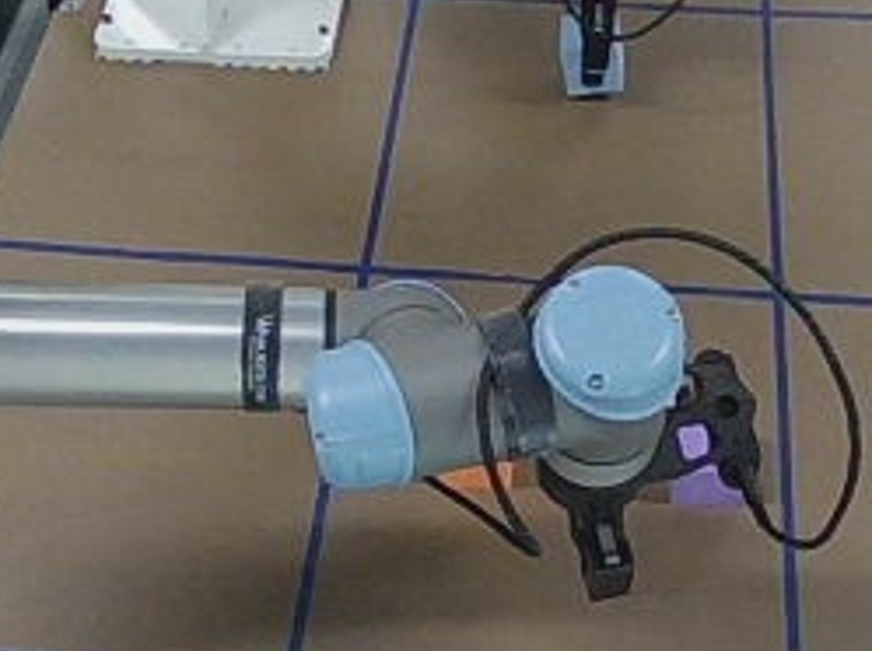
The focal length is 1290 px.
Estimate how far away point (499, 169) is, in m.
1.322
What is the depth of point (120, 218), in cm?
128.3
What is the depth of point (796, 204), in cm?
130.1
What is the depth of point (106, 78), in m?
1.396
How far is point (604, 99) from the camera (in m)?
1.361
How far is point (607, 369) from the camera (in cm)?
62.9
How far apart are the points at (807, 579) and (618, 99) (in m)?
0.555
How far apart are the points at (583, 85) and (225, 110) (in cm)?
37.8
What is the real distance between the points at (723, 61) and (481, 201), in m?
0.328
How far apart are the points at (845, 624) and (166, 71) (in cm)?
90.0
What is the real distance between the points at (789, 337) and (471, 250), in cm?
31.7
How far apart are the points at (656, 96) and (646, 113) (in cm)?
3.2
